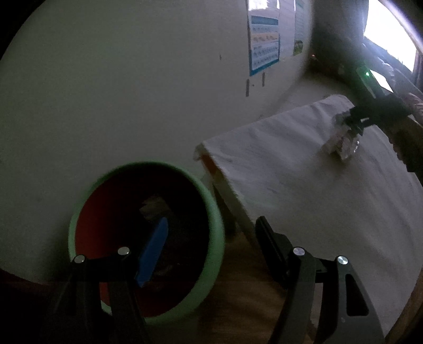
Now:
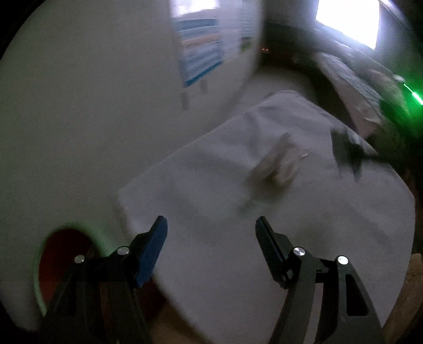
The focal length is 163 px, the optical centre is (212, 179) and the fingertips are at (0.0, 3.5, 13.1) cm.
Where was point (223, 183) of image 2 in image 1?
[301, 150]
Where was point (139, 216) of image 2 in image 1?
[228, 162]
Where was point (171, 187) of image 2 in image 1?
[256, 145]
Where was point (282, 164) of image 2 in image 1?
[342, 146]
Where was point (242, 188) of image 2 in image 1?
[315, 157]
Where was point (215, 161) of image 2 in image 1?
[293, 134]
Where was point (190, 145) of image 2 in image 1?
[268, 118]
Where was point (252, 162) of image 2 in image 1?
[321, 141]
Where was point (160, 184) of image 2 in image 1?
[247, 141]
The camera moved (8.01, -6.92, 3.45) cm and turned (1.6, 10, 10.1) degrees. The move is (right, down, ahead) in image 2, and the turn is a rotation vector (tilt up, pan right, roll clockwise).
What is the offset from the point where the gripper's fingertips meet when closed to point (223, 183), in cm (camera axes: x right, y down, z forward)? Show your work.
In image 1: (301, 150)
Lens distortion: too large to triangulate
Depth ≈ 23.5 cm
Right of the camera = (x - centre x) * depth / focal length = (223 - 212) * 23.5 / 163 = 1.6 cm
Down from the camera = (y - centre y) * depth / focal length = (183 - 179) * 23.5 / 163 = 0.6 cm
Offset = (right, down, depth) - fingertips = (1.6, 0.6, 23.5) - (0.0, 3.5, 13.1) = (1.6, -2.9, 10.4) cm
Between the fingers? no
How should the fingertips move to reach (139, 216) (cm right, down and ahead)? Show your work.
In image 1: (228, 162)
Lens distortion: too large to triangulate
Depth ≈ 20.9 cm
Right of the camera ≈ -10.2 cm
Down from the camera ≈ 5.2 cm
Offset = (right, down, depth) - fingertips = (-10.2, 5.2, 20.9) - (0.0, 3.5, 13.1) = (-10.2, 1.7, 7.8) cm
Between the fingers? no
